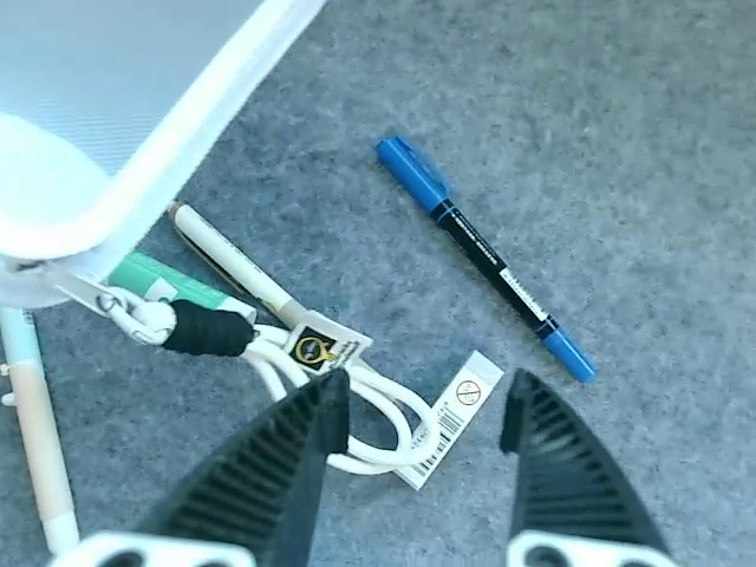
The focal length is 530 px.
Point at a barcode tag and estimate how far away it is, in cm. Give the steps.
Location: (455, 408)
Endpoints: (435, 411), (462, 432)
Size in pixels = sqrt((462 - 435)^2 + (432 - 411)^2) = 34 px
Actual size ≈ 1.4 cm
Depth = focal length * actual size / size in pixels = 530 * 1.4 / 34 = 21.8 cm
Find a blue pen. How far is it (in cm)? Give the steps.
Location: (484, 254)
Endpoints: (384, 139), (594, 374)
Size in pixels = sqrt((594 - 384)^2 + (374 - 139)^2) = 315 px
Actual size ≈ 14.1 cm
Depth = focal length * actual size / size in pixels = 530 * 14.1 / 315 = 23.7 cm
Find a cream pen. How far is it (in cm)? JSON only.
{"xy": [230, 262], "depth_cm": 23.4}
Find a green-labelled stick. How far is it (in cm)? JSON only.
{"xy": [154, 274], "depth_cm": 22.4}
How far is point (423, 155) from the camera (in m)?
0.26
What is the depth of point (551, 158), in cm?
25.7
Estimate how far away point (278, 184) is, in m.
0.25
